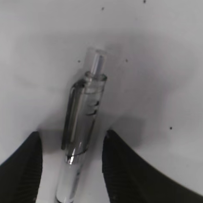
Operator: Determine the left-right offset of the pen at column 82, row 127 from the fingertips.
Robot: right by 0.2 in
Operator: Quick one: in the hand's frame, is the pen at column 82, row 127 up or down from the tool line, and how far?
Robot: up by 0.6 in
